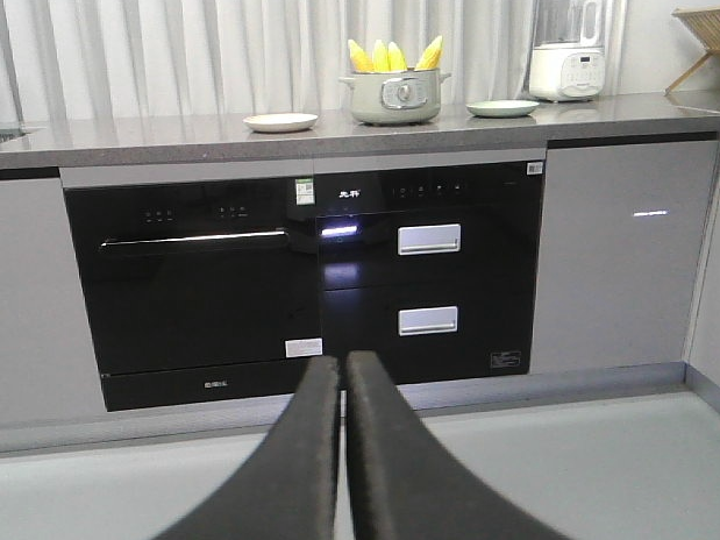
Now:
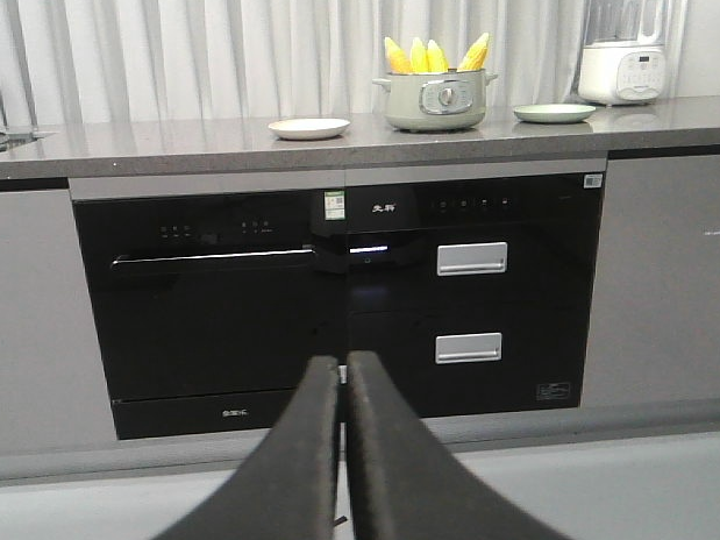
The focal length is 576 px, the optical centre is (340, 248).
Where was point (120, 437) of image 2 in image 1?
[108, 408]
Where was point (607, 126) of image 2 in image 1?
[553, 120]
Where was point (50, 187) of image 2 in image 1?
[42, 176]
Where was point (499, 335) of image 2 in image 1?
[455, 309]
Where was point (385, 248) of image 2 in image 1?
[352, 230]
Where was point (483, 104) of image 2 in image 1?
[438, 100]
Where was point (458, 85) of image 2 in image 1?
[415, 83]
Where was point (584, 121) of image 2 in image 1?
[528, 115]
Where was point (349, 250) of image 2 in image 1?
[319, 232]
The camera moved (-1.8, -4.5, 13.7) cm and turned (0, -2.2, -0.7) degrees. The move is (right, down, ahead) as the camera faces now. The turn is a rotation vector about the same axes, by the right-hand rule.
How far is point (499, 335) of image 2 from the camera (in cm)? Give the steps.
Same point in image 1: (455, 309)
Lens distortion: small
With the camera's turn undone = (455, 309) rotated by (0, 2.2, 0.7) degrees = (477, 311)
Shift in y = 311 - 335 = -24 px
Pixels from centre = 311 - 248 = 63 px
Depth = (focal length * move down - pixels from centre * move ahead) / shift = (576 * (-4.5) - 63 * 13.7) / (-24) = (-2592 - 863.1) / (-24) = -3455.1 / (-24) = 144.0 cm
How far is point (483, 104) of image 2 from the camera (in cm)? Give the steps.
Same point in image 1: (438, 100)
Lens distortion: small
With the camera's turn undone = (438, 100) rotated by (0, 2.2, 0.7) degrees = (463, 100)
Shift in x = 463 - 483 = -20 px
Pixels from centre = 463 - 340 = 123 px
Depth = (focal length * move right - pixels from centre * move ahead) / shift = (576 * (-1.8) - 123 * 13.7) / (-20) = (-1036.8 - 1685.1) / (-20) = -2721.9 / (-20) = 136.1 cm
